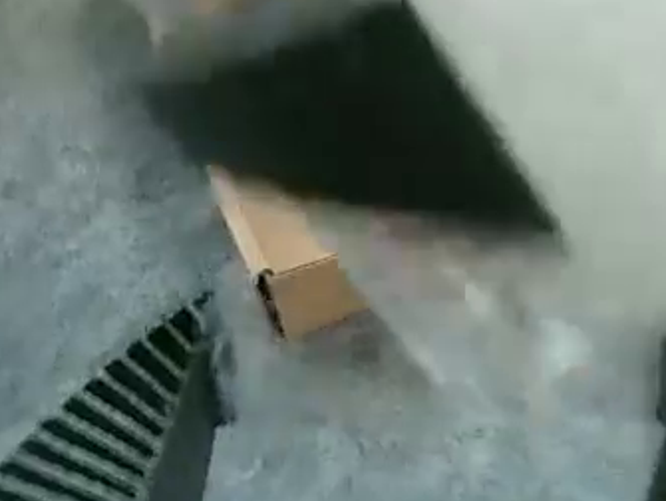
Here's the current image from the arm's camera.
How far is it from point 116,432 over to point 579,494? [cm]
16.6 cm
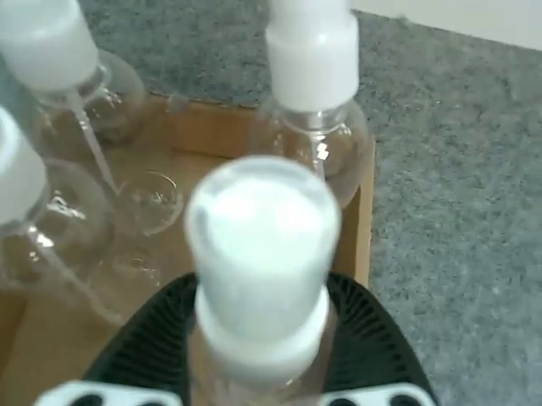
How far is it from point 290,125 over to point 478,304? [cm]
14.3 cm
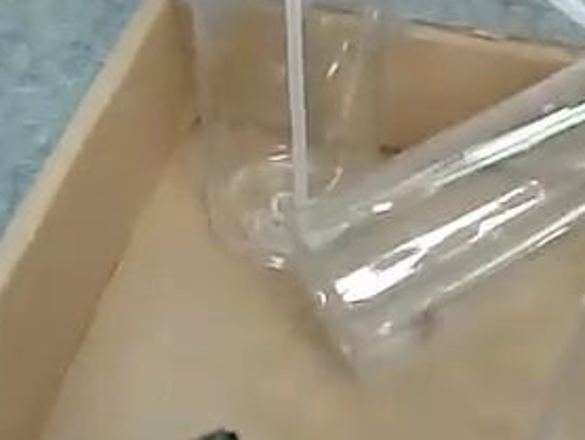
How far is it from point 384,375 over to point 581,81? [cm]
8.0 cm
